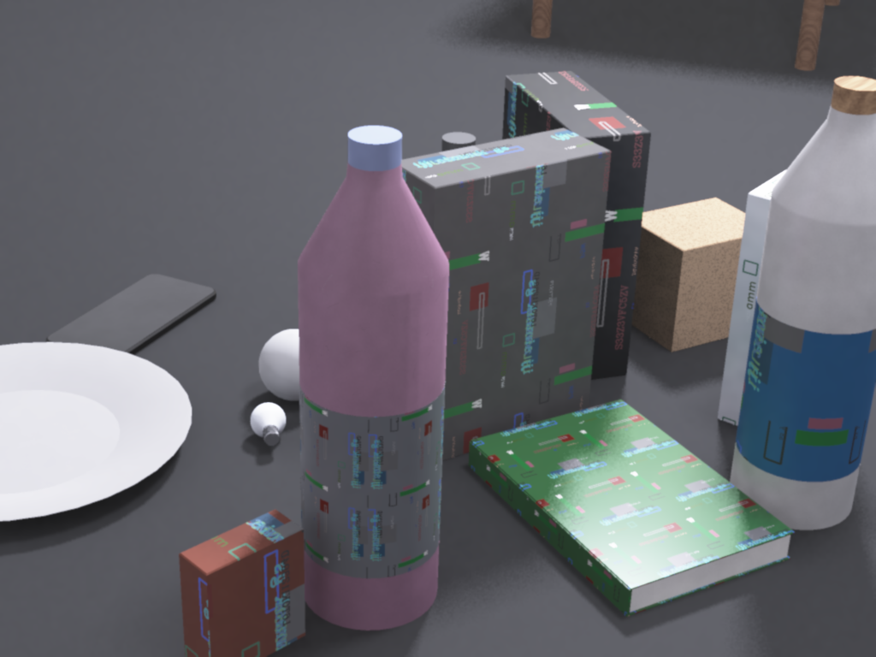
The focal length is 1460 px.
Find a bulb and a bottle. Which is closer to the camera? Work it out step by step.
Bulb: at (268, 423), depth ≈ 109.7 cm
Bottle: at (372, 395), depth ≈ 83.8 cm
Comparison: 83.8 < 109.7
Answer: bottle
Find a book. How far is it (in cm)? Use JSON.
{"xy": [629, 505], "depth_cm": 100.9}
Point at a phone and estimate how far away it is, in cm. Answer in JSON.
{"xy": [137, 314], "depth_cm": 127.6}
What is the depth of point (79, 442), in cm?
109.4
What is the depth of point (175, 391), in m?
1.14
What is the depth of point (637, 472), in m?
1.05
